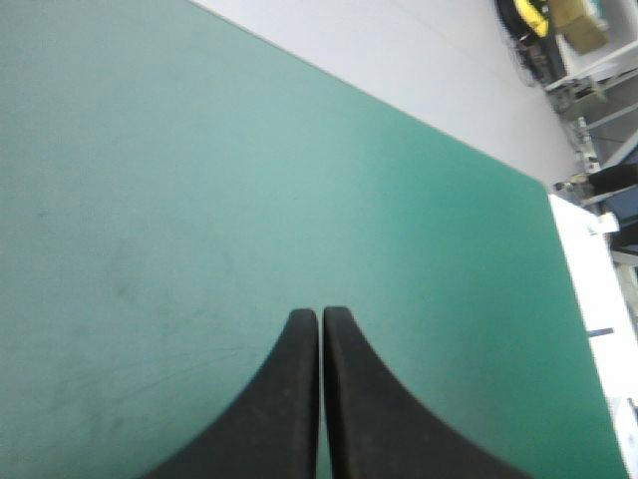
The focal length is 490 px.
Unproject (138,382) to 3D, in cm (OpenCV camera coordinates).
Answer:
(-11.6, 11.0, 32.6)

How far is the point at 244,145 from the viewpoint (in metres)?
0.45

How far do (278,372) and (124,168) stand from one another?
12.12 inches

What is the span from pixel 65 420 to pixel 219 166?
0.22m

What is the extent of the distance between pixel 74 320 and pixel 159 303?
0.188 feet

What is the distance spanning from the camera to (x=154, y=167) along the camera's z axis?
37.5 cm

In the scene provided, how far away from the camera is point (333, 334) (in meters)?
0.10

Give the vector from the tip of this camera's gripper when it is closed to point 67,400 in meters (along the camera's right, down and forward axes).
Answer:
(-0.149, 0.079, 0.177)

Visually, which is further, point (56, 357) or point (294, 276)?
point (294, 276)

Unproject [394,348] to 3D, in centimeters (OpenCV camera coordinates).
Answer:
(8.1, 13.7, 50.5)

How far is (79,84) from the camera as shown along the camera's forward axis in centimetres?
35.4

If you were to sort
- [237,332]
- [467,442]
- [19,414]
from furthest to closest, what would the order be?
[237,332] → [19,414] → [467,442]

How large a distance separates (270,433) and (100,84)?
0.36 meters

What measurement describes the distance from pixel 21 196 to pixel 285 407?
0.29 metres

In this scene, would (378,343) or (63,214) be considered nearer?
(63,214)

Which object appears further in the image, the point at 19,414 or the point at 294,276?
the point at 294,276

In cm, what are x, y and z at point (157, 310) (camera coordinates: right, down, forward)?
(-11.1, 6.7, 34.6)

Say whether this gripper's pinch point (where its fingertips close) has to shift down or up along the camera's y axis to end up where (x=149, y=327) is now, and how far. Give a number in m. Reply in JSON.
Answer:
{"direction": "down", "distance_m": 0.046}

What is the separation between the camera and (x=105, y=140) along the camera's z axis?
1.166 feet

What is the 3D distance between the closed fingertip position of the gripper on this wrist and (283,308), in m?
0.31

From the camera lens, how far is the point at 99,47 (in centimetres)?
37.4

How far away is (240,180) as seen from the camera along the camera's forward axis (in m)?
0.43

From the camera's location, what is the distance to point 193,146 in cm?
40.6

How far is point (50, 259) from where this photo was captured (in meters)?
0.31

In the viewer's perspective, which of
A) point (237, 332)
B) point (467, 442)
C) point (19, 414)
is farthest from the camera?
point (237, 332)

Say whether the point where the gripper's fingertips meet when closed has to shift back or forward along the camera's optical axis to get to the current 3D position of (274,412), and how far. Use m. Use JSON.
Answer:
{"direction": "back", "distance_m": 0.045}

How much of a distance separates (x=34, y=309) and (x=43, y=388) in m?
0.05
